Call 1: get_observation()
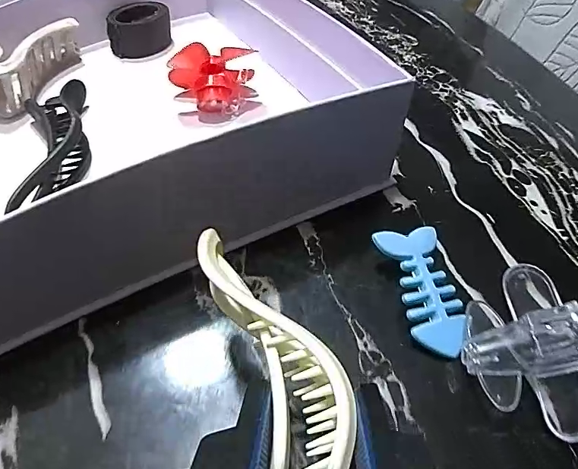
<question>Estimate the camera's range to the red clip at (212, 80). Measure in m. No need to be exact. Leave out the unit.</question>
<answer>0.23</answer>
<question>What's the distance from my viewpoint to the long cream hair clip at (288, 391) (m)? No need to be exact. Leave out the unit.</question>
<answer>0.12</answer>
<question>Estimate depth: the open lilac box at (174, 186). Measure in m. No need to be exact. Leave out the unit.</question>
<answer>0.15</answer>
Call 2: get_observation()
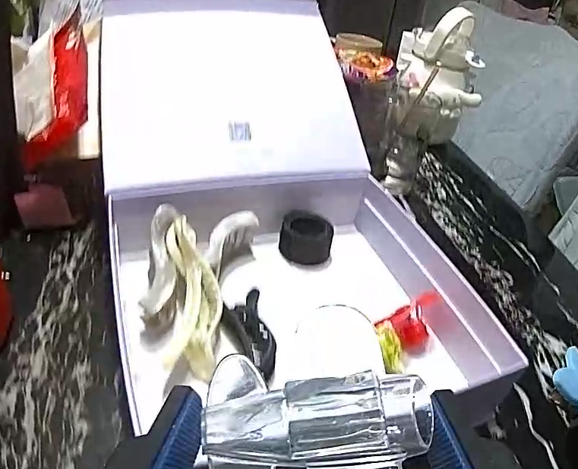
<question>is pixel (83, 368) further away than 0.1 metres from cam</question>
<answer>Yep</answer>
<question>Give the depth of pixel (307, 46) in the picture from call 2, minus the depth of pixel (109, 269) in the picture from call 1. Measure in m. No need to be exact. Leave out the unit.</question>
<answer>0.27</answer>
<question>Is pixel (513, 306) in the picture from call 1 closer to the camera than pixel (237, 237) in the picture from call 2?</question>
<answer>Yep</answer>
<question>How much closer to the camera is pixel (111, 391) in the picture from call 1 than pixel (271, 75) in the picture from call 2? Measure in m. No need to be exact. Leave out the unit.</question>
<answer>0.26</answer>
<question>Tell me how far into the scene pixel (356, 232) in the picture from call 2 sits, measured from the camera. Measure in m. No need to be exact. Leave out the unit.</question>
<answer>0.42</answer>
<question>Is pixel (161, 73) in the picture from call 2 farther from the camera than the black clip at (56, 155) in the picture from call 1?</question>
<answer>Yep</answer>
